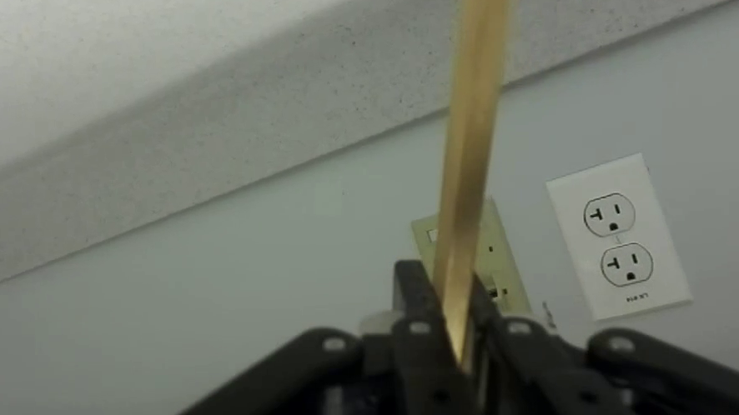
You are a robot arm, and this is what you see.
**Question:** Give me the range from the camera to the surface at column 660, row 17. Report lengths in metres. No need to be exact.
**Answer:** About 0.43 metres from the camera.

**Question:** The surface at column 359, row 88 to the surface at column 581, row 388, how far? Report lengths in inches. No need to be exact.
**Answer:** The distance is about 16 inches.

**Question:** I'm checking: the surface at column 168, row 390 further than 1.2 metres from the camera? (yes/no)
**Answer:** no

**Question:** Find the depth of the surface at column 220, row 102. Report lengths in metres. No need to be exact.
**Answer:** Roughly 0.53 metres.

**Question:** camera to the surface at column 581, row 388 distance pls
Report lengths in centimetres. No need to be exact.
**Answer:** I'd say 10 centimetres.

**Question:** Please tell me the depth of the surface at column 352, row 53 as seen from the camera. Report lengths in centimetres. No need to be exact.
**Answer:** Roughly 49 centimetres from the viewpoint.

